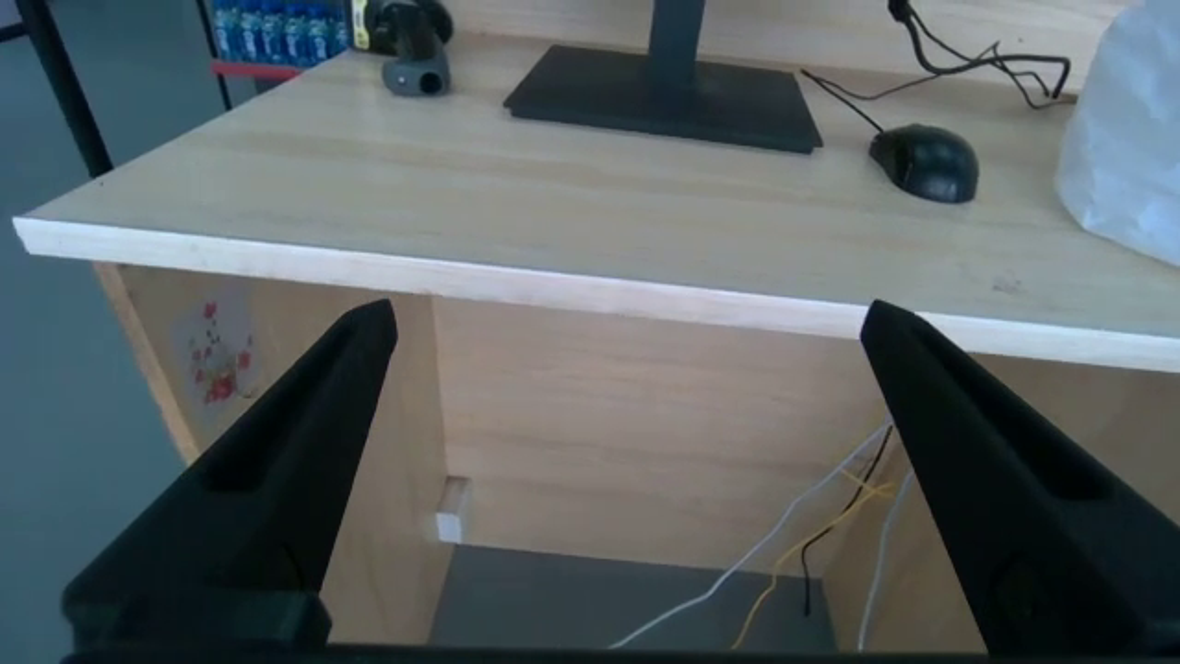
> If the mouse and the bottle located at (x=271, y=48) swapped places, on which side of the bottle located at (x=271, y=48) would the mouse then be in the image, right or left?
left
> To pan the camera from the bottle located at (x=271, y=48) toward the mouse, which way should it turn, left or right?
right
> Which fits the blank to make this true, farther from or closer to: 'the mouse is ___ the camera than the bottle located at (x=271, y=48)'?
closer to
